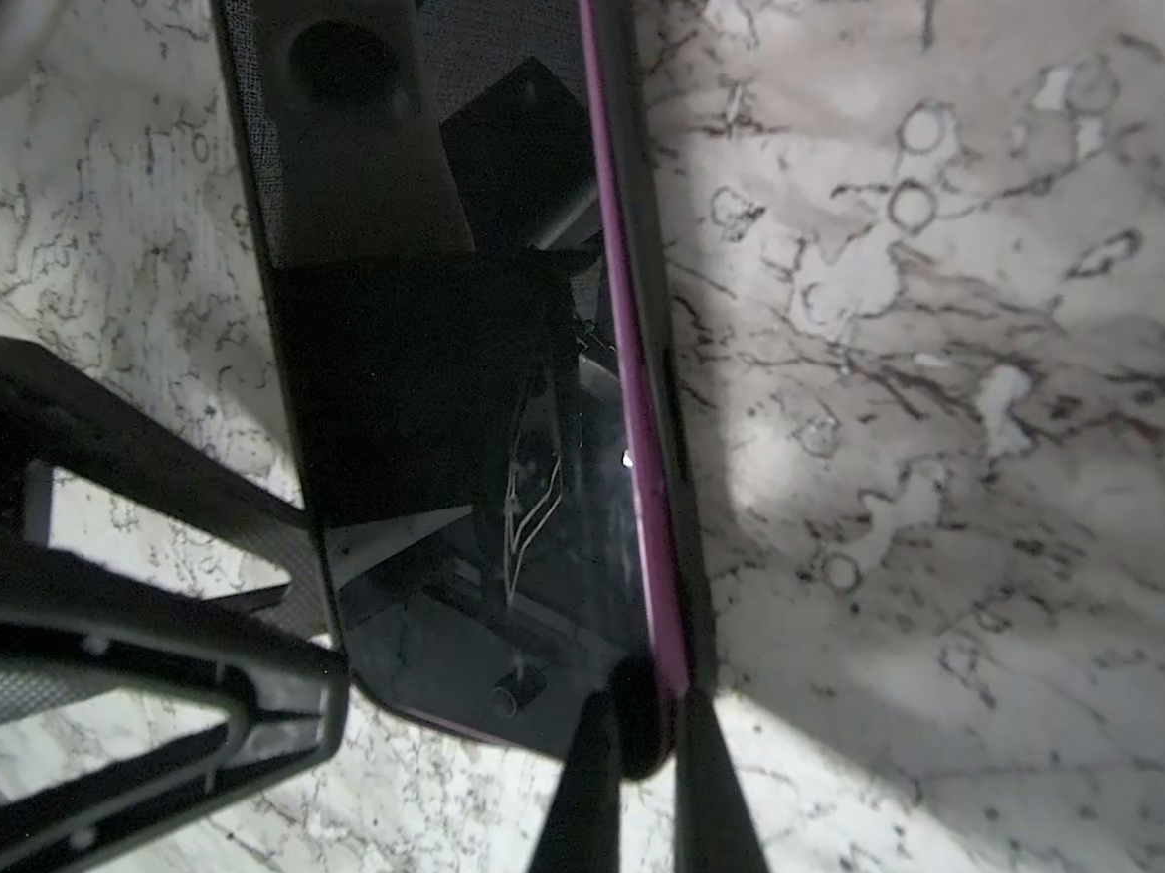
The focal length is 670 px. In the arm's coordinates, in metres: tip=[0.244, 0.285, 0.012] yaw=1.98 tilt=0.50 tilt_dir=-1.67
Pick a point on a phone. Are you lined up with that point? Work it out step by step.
Phone: pixel (509, 404)
Going straight down, the gripper lands at: (684, 664)
Offset right in the image ≈ -0.024 m
Offset up in the image ≈ 0.041 m
Image right, in the arm's axes = (cos(yaw), sin(yaw)) = (cos(1.98), sin(1.98)) = (-0.398, 0.917)
Image up, in the arm's axes = (-sin(yaw), cos(yaw)) = (-0.917, -0.398)
Move = offset right · image right + offset up · image up = -0.024 · (-0.398, 0.917) + 0.041 · (-0.917, -0.398) = (-0.028, -0.038) m
Goal = tip + move = (0.244, 0.285) + (-0.028, -0.038) = (0.216, 0.247) m
Length of the move = √((-0.028)² + (-0.038)²) = 0.047 m
Lined up (within 0.02 m)? 0.047 ≥ 0.02, so no
